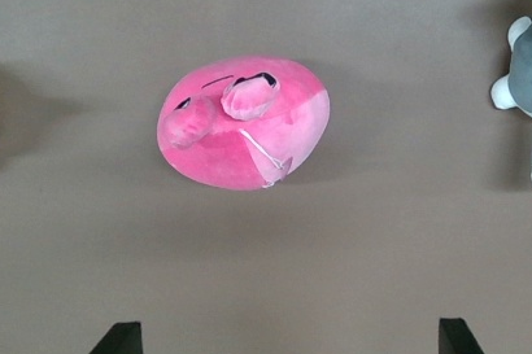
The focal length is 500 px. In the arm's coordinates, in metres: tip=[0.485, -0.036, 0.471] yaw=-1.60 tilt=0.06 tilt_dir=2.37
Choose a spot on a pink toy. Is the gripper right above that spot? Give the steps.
Pink toy: pixel (241, 121)
Where the gripper would land: (327, 133)
Offset right in the picture: about -0.077 m
Offset up in the picture: about 0.034 m
Picture right, in the arm's axes = (cos(yaw), sin(yaw)) = (cos(-1.60), sin(-1.60)) = (-0.029, -1.000)
Picture up, in the arm's axes = (-sin(yaw), cos(yaw)) = (1.000, -0.029)
Move = offset right * picture right + offset up * picture up = -0.077 * (-0.029, -1.000) + 0.034 * (1.000, -0.029) = (0.036, 0.076) m
Target = tip + move = (0.485, -0.036) + (0.036, 0.076) = (0.521, 0.040) m
Distance to move = sqrt(0.036^2 + 0.076^2) = 0.084 m
Lined up (within 0.02 m)? 0.084 >= 0.02, so no
